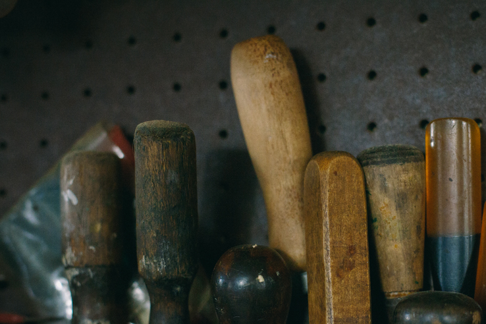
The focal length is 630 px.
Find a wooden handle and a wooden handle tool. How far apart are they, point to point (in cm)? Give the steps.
Wooden handle: pixel (274, 136), depth ≈ 32.4 cm
Wooden handle tool: pixel (93, 272), depth ≈ 32.8 cm
Gap in the image plane ≈ 11.7 cm
Depth gap = 32.8 - 32.4 = 0.4 cm
Distance = √(gap in the image plane² + depth gap²) = √(11.7² + 0.4²) = 11.7 cm
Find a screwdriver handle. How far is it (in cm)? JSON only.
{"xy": [168, 249], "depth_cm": 30.2}
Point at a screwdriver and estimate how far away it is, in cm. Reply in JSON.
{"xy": [396, 232], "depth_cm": 30.9}
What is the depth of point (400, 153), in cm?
31.1
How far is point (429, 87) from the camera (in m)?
0.343
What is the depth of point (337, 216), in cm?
29.3
